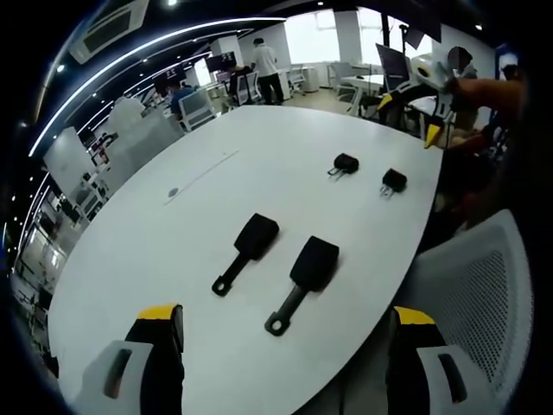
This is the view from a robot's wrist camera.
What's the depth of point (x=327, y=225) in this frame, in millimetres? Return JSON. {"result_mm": 315}
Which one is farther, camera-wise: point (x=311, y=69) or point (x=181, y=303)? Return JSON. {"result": "point (x=311, y=69)"}
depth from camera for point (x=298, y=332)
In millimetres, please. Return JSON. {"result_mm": 214}
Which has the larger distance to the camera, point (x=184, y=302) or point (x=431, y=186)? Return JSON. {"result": "point (x=431, y=186)"}
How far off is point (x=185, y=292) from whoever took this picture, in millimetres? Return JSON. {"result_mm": 272}
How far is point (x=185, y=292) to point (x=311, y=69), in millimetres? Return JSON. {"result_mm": 4783}
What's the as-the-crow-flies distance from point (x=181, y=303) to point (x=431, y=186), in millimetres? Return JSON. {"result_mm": 584}
